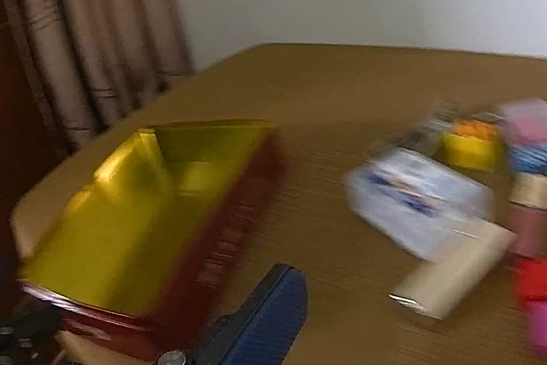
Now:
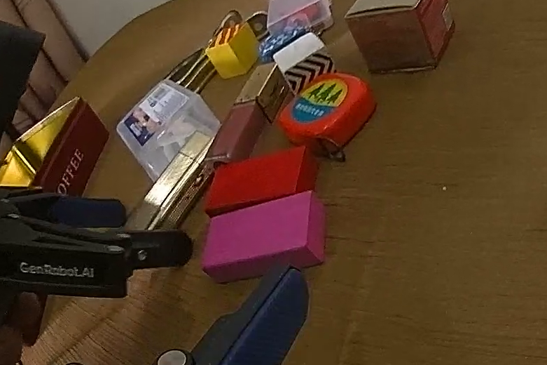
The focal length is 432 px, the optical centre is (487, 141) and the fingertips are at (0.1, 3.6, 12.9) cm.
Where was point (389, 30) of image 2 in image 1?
out of view
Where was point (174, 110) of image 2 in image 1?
[451, 191]
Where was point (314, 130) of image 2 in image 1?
out of view
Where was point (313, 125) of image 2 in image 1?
out of view
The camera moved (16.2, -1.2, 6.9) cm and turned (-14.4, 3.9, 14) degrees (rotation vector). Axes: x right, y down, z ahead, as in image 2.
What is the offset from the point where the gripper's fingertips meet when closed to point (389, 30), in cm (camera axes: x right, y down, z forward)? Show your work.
Same point in image 1: out of view, so can't triangulate
Estimated depth ≈ 23.1 cm
Right of the camera ≈ -5.5 cm
Down from the camera ≈ -6.2 cm
Offset = (right, down, depth) − fingertips = (-5.5, -6.2, 23.1) − (0.1, 3.6, 12.9) = (-5.6, -9.8, 10.2) cm
Would the fingertips close on that exact spot? no
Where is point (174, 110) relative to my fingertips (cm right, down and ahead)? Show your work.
Same point in image 1: (451, 191)
Lens distortion: too large to triangulate
Estimated depth ≈ 24.0 cm
Right of the camera ≈ -21.8 cm
Down from the camera ≈ -2.1 cm
Offset = (right, down, depth) − fingertips = (-21.8, -2.1, 24.0) − (0.1, 3.6, 12.9) = (-21.9, -5.7, 11.1) cm
Would the fingertips close on that exact spot? no
